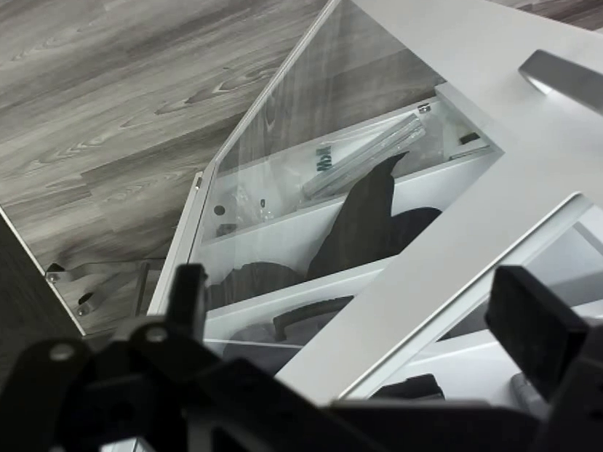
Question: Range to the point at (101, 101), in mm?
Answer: 1380 mm

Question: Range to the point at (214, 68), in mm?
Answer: 1356 mm

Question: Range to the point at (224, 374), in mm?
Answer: 93 mm

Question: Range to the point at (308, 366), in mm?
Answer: 320 mm

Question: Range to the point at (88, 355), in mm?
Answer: 104 mm

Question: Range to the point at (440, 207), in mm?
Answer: 1058 mm

